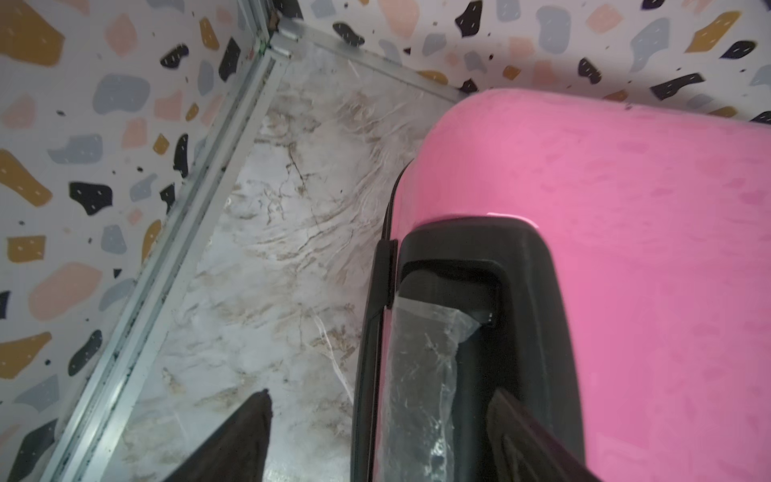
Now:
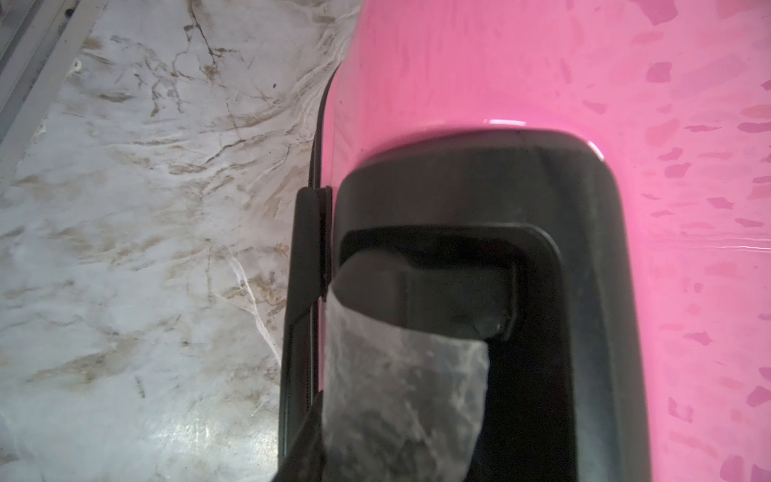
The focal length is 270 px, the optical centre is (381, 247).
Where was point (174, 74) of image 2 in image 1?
[280, 196]
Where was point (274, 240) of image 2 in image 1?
[344, 301]
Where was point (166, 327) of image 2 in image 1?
[274, 369]
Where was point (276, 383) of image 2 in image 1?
[349, 414]
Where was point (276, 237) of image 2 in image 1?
[346, 298]
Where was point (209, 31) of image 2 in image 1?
[300, 164]
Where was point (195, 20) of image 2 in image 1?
[292, 160]
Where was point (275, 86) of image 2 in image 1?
[341, 191]
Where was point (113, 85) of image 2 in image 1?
[246, 209]
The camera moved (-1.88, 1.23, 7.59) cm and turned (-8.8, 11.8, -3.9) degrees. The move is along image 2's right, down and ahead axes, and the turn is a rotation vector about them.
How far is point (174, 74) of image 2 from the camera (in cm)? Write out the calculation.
Same point in image 1: (280, 196)
Lens distortion: small, but non-square pixels can throw off triangulation
Depth: about 22.9 cm
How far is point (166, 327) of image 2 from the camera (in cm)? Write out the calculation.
Same point in image 1: (274, 369)
Lens distortion: small, but non-square pixels can throw off triangulation
Depth: about 22.0 cm
